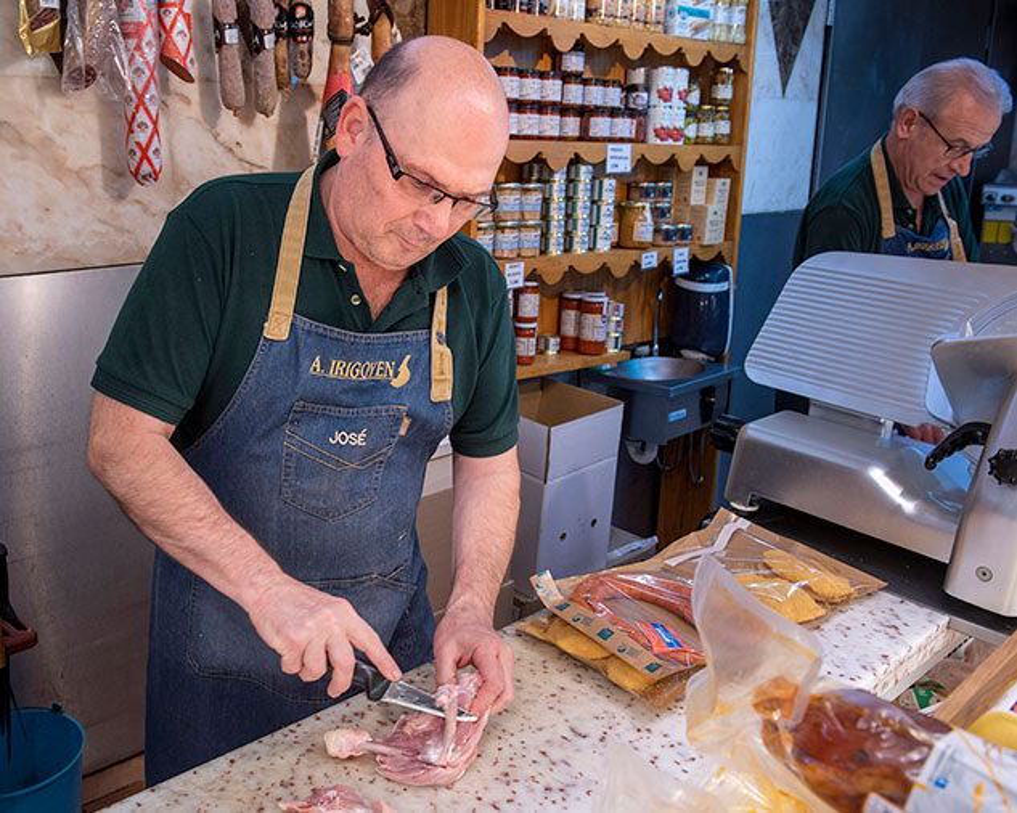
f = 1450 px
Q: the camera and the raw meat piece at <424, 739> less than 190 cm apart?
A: Yes
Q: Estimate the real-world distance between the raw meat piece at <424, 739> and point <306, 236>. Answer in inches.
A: 22.3 in
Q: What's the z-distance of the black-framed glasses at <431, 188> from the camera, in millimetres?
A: 1503 mm
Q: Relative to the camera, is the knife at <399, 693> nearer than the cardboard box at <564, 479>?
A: Yes
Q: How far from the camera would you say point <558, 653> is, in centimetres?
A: 162.9 cm
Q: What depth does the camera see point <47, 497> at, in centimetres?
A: 233.4 cm
